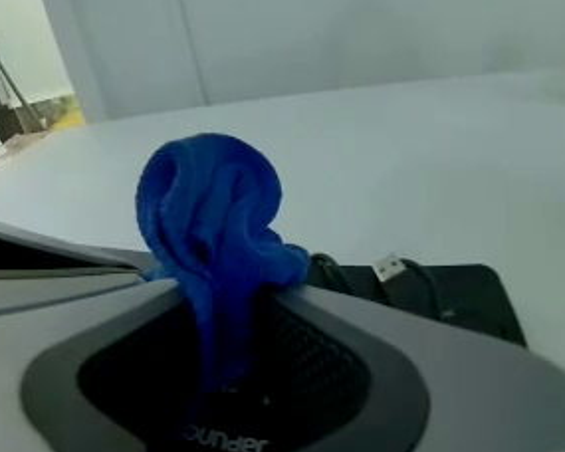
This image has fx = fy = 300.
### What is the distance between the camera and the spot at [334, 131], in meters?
The depth is 0.343 meters.

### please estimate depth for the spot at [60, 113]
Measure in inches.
The depth is 41.9 inches.

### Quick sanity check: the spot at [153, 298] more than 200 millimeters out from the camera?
No

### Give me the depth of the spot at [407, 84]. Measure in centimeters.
It's roughly 42.0 centimeters from the lens.

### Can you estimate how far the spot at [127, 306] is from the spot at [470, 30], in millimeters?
They're about 672 millimeters apart.

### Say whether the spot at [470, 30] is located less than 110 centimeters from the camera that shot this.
Yes

